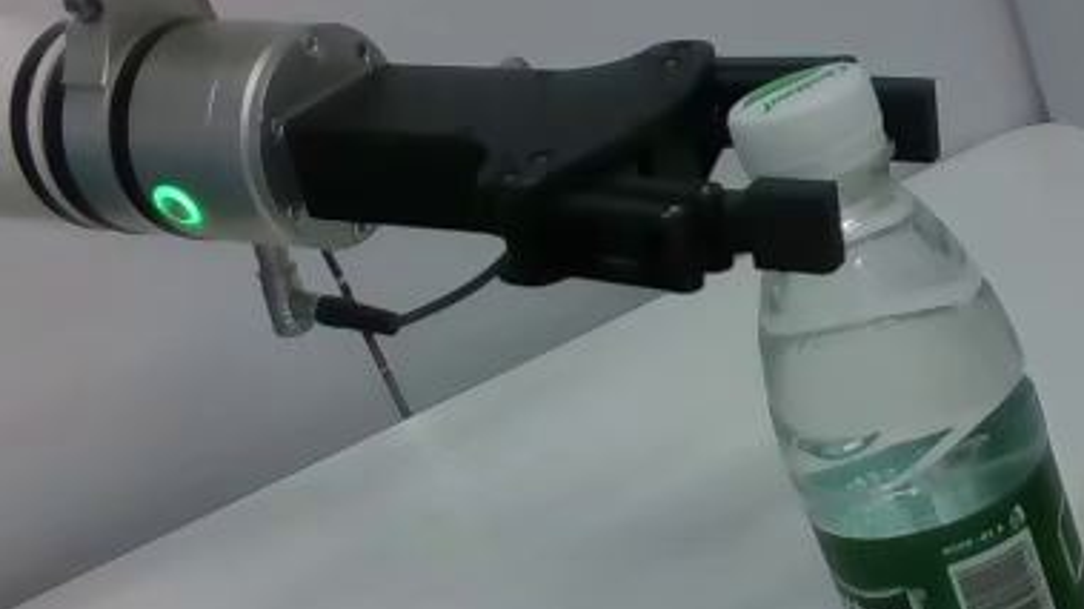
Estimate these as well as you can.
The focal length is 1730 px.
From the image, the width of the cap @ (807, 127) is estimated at 3.0 centimeters.
